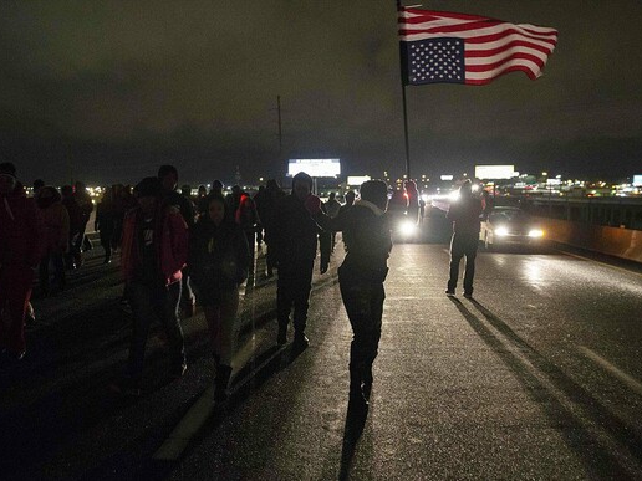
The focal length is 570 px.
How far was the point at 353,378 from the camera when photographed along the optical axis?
4651 mm

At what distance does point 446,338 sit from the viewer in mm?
6939

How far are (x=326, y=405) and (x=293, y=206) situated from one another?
8.46 ft

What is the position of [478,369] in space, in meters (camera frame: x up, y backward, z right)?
(-1.29, -5.68, 1.57)

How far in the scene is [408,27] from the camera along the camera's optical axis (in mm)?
11501

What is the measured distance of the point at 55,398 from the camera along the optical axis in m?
4.84

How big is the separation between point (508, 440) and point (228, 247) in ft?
8.88

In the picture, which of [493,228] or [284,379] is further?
[493,228]

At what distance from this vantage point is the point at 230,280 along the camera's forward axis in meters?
4.95

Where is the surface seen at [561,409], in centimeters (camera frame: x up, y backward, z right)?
(-136, -458, 193)

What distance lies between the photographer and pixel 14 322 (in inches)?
234

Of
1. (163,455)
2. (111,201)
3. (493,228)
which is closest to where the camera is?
(163,455)

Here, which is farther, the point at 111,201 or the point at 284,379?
the point at 111,201

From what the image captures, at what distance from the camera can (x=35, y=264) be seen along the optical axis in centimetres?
604

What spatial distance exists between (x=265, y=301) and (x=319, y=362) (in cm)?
361

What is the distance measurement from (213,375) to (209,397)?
0.62m

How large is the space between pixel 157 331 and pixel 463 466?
4.81 m

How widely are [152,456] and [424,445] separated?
1.82 metres

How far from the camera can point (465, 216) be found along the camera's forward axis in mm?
9851

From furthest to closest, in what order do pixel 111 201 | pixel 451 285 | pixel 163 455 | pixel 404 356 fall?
pixel 111 201 → pixel 451 285 → pixel 404 356 → pixel 163 455

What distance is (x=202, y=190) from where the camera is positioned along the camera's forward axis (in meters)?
16.2

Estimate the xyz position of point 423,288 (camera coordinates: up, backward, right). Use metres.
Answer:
(-0.91, -10.70, 1.93)

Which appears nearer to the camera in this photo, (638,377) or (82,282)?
(638,377)
